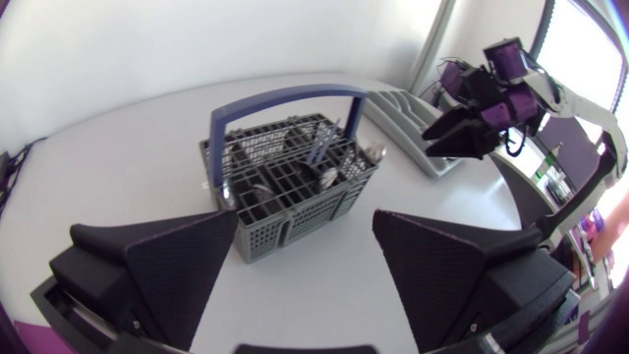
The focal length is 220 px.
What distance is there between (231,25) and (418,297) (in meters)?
0.71

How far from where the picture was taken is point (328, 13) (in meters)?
0.69

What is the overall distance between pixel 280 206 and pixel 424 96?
1.64 metres

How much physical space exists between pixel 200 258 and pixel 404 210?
1.435 ft

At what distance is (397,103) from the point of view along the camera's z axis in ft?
2.31

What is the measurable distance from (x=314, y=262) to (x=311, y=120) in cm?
22.9

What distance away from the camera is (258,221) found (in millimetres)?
218

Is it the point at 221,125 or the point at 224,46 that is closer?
the point at 221,125

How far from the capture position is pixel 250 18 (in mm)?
560

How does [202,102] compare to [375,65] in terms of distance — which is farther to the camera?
[375,65]

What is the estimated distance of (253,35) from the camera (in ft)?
2.00

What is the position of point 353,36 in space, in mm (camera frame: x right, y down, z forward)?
(208, -532, 840)

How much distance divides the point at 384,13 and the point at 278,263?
106.8 cm

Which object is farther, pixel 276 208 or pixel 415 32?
pixel 415 32

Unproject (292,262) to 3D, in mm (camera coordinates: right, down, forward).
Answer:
(-19, 152, 309)

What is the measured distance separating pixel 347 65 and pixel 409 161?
1.952ft

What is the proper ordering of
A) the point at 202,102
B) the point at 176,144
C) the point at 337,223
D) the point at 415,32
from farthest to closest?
the point at 415,32 > the point at 202,102 > the point at 176,144 > the point at 337,223

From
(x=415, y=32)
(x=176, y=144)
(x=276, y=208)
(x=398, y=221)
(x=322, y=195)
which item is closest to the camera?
(x=398, y=221)

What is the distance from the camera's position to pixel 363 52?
0.94 metres

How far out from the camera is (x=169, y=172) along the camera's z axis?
0.37 meters

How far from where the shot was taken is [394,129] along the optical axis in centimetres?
57.7

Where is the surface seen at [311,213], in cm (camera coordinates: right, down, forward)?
(0.8, 7.1, 29.1)

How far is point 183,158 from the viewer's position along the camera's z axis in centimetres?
40.0
